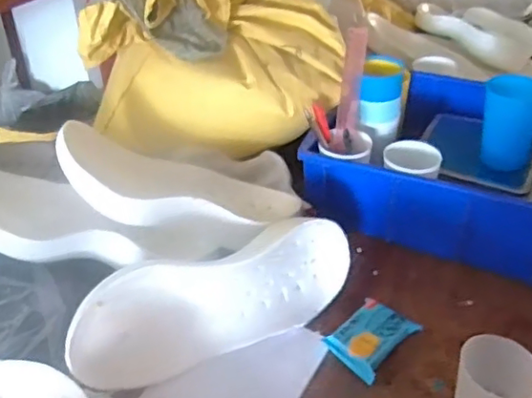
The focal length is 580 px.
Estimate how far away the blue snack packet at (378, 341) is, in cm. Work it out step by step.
Edge pixels: (395, 311), (345, 366)
True span ≈ 7.4 cm
Span in the image = √((395 − 345)² + (366 − 311)²) = 74 px
Distance = focal length × true span / span in the image = 580 × 7.4 / 74 = 58.0 cm
